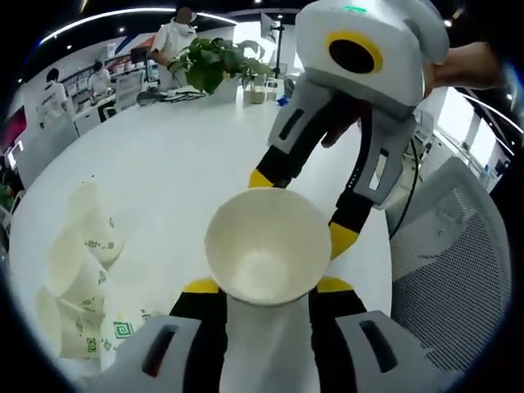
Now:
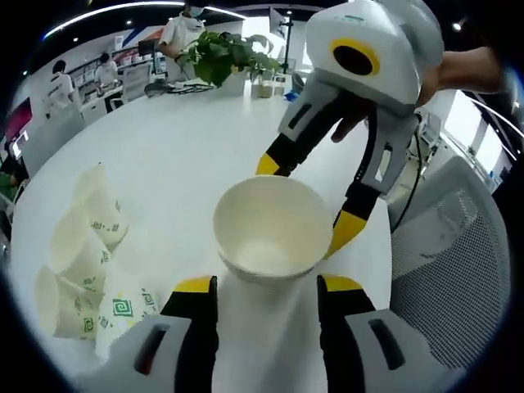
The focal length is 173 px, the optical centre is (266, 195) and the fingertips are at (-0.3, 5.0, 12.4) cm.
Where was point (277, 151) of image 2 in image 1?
[268, 166]
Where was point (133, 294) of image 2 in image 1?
[133, 315]
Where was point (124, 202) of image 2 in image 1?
[118, 216]
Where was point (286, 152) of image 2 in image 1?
[278, 166]
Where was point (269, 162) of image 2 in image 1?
[260, 178]
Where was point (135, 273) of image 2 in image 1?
[133, 290]
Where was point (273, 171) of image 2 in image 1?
[267, 185]
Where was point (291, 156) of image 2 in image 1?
[285, 170]
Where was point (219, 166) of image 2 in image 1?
[212, 176]
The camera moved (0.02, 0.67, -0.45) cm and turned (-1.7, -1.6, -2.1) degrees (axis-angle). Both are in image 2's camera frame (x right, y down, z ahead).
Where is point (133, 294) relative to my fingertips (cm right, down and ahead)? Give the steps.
Match in image 1: (133, 315)
Lens distortion: too large to triangulate
Estimated depth ≈ 12.1 cm
Right of the camera ≈ -14.3 cm
Down from the camera ≈ 10.7 cm
From the fingertips = (right, down, depth) − fingertips = (-14.3, 10.7, 12.1) − (-0.3, 5.0, 12.4) = (-14.0, 5.7, -0.3) cm
Between the fingers? no
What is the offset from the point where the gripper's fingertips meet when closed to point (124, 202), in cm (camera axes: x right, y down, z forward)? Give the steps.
Match in image 1: (118, 216)
Lens distortion: too large to triangulate
Estimated depth ≈ 20.4 cm
Right of the camera ≈ -22.4 cm
Down from the camera ≈ 1.1 cm
From the fingertips = (right, down, depth) − fingertips = (-22.4, 1.1, 20.4) − (-0.3, 5.0, 12.4) = (-22.1, -3.9, 8.0) cm
Between the fingers? no
